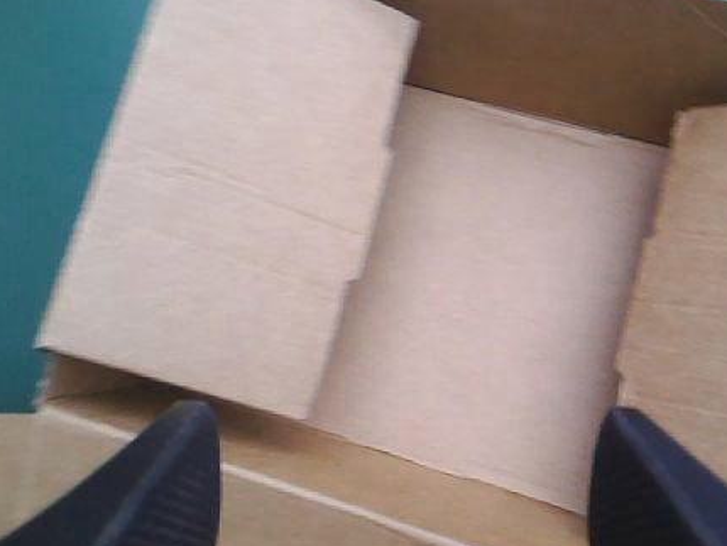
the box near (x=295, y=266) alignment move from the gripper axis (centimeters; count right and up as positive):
[-4, -5]
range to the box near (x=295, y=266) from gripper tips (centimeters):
20
